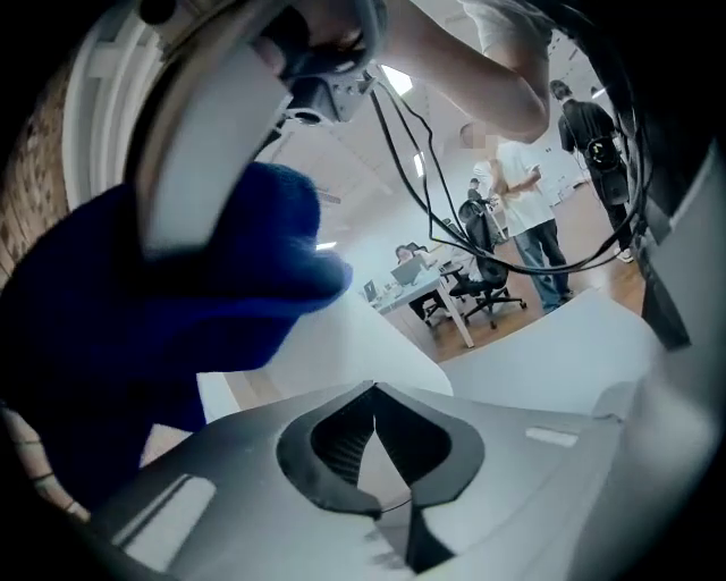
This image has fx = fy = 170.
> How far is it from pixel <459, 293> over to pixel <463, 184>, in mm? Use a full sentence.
Between pixel <459, 293> and pixel <463, 184>, the distance is 3706 mm.
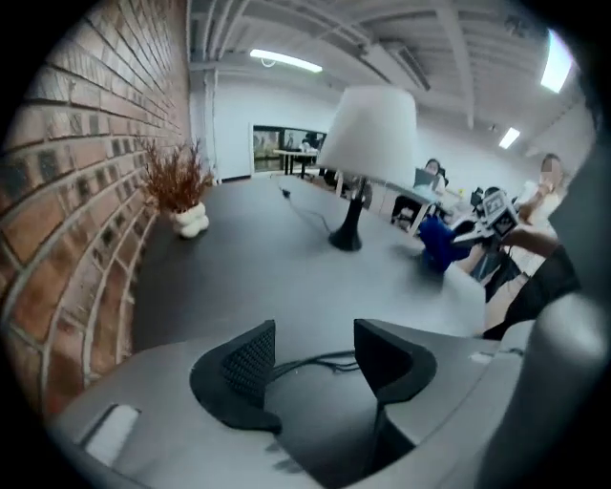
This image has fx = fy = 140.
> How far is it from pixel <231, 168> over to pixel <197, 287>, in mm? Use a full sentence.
Between pixel <231, 168> and pixel <197, 287>, the distance is 3809 mm.
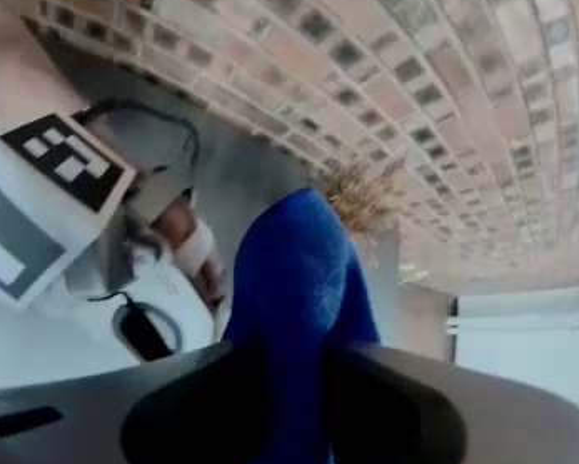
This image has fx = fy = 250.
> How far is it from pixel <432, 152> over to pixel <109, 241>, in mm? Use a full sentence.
Between pixel <432, 152> and pixel <109, 241>, the distance is 653 mm.
